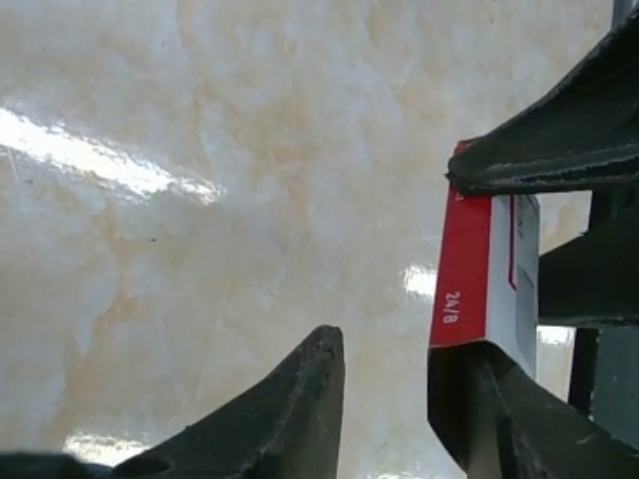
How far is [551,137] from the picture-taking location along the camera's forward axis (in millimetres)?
142

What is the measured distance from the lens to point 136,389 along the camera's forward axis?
23.8cm

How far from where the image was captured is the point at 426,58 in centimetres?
33.0

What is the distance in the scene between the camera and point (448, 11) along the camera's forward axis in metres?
0.342

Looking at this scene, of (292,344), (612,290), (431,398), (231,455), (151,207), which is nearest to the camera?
(231,455)

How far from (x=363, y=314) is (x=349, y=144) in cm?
7.5

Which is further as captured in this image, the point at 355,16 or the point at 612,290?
the point at 355,16

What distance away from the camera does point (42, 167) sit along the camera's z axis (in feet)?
0.753

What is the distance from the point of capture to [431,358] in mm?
116

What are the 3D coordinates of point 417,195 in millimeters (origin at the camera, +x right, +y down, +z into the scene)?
(47, -21, 318)

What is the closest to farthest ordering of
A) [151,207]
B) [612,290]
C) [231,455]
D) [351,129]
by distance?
1. [231,455]
2. [612,290]
3. [151,207]
4. [351,129]

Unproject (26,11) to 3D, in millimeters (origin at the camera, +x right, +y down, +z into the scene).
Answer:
(-94, -74, 232)

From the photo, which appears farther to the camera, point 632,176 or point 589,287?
point 589,287

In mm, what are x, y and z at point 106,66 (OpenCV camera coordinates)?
(-73, -60, 244)

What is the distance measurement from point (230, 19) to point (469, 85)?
13.3cm

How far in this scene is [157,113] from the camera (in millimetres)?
253

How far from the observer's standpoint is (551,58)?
0.387m

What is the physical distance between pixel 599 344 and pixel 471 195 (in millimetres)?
277

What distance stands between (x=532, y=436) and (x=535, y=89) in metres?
0.328

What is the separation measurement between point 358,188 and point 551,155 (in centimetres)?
16.4

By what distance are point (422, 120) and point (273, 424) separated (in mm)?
253

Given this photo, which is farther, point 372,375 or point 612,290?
point 372,375

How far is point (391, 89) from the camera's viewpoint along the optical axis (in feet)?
1.035
